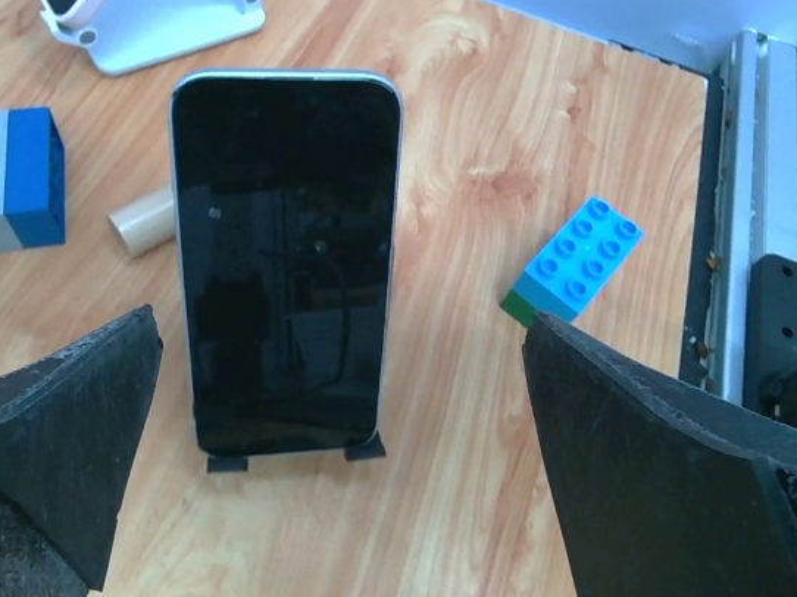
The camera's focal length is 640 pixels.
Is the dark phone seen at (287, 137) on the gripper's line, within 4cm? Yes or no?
Yes
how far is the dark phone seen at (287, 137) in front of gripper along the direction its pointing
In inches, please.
2.7in
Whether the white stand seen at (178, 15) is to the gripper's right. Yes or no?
No
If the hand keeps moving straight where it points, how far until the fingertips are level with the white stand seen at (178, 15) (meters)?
0.282m
